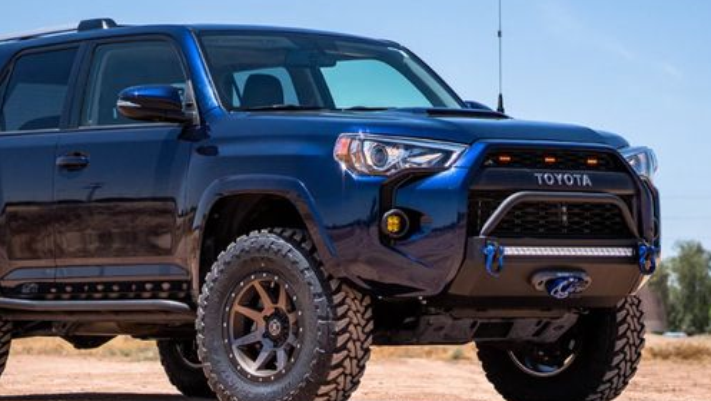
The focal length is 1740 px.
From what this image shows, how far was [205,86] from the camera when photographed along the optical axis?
32.2 ft

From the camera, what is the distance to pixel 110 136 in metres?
10.1

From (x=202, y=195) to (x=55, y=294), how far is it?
64.8 inches

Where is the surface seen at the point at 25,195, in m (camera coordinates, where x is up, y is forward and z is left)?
(0.03, 10.65, 2.03)

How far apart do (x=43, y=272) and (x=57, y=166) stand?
684 millimetres

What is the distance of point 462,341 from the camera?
379 inches

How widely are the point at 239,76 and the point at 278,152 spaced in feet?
3.60

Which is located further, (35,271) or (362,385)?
(362,385)

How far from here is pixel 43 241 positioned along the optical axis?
34.6ft

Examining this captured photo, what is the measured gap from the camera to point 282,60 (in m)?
10.3

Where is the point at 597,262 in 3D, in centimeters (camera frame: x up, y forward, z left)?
(-33, 924, -128)

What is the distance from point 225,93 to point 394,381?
20.1 ft

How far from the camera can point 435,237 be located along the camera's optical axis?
868 centimetres

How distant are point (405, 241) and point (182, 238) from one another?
59.8 inches

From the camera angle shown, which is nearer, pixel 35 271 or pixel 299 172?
pixel 299 172

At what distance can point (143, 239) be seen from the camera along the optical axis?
9857mm

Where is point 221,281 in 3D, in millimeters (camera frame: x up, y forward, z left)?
(-428, 9195, 712)

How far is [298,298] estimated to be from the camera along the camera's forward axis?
29.1 ft

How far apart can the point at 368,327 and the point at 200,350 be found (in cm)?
100

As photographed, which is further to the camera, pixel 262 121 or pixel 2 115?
pixel 2 115

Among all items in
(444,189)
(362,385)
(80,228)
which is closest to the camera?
(444,189)

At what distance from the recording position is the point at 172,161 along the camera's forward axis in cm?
970

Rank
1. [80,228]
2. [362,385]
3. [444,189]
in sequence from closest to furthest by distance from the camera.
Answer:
[444,189] → [80,228] → [362,385]
